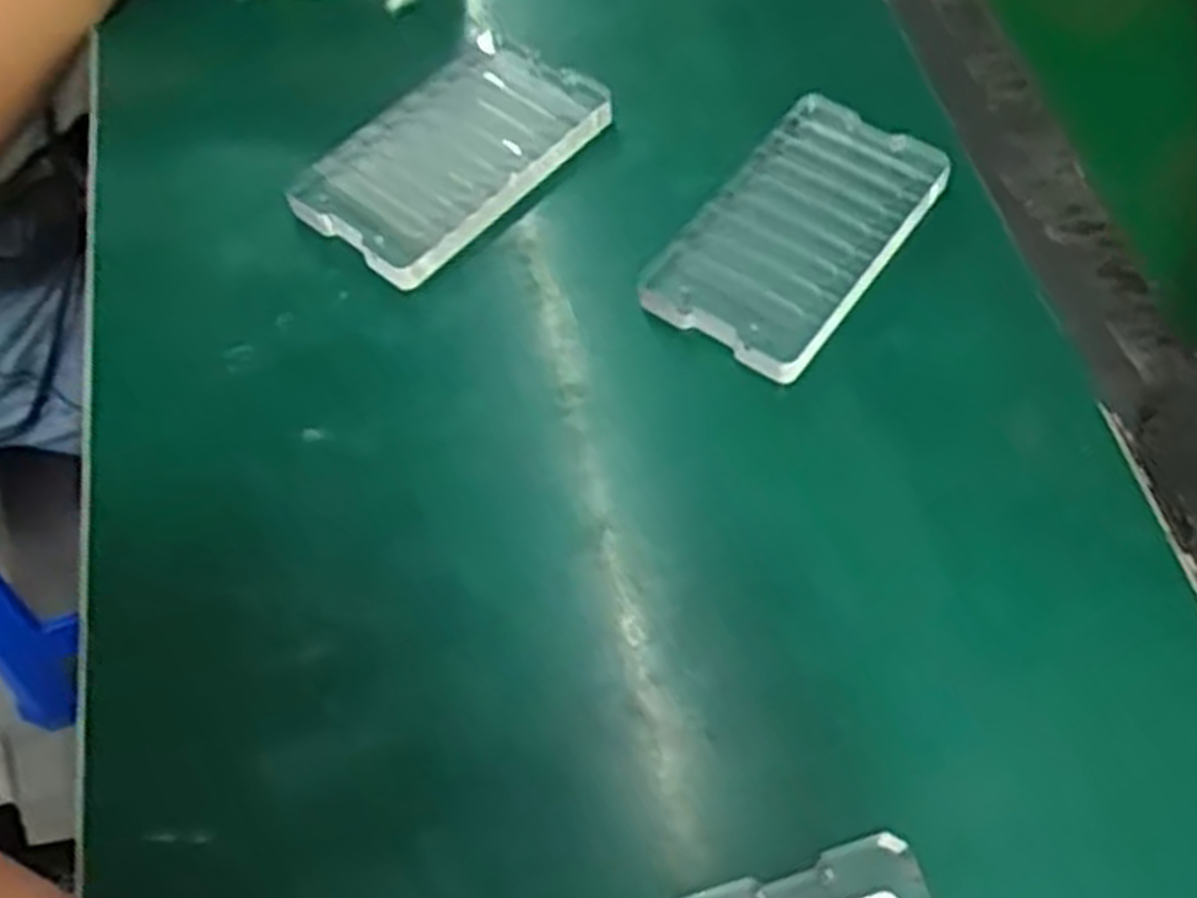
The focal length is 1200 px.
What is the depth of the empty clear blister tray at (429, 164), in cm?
47.2
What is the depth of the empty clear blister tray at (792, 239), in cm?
45.5
